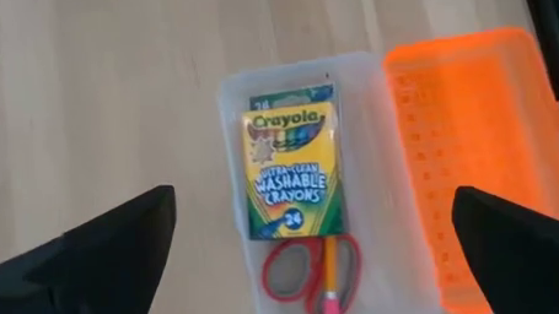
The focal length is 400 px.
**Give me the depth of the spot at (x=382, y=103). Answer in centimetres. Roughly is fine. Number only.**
32

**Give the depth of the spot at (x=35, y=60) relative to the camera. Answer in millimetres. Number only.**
332

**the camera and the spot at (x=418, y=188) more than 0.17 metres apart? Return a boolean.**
True

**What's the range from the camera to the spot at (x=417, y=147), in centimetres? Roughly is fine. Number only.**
34

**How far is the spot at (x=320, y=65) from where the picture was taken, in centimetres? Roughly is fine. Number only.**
33

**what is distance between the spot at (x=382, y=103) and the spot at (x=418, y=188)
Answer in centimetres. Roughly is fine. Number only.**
8

